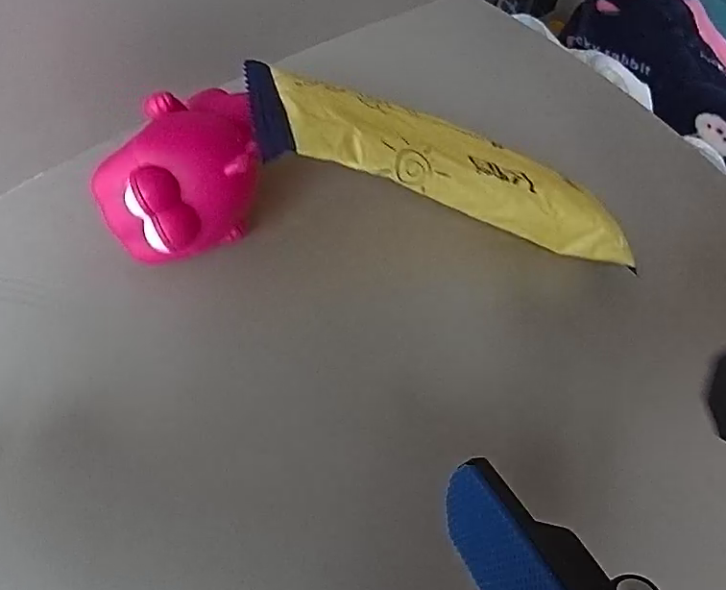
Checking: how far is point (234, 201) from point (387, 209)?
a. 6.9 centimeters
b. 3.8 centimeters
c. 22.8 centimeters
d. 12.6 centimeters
a.
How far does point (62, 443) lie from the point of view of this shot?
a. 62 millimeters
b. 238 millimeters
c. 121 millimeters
c.
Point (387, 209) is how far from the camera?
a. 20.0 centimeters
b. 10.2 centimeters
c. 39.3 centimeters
a.
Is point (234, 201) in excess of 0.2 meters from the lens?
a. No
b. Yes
a.
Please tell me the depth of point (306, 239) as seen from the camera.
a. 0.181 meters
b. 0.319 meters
a.
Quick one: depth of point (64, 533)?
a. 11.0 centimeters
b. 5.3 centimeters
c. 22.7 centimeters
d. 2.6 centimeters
a.
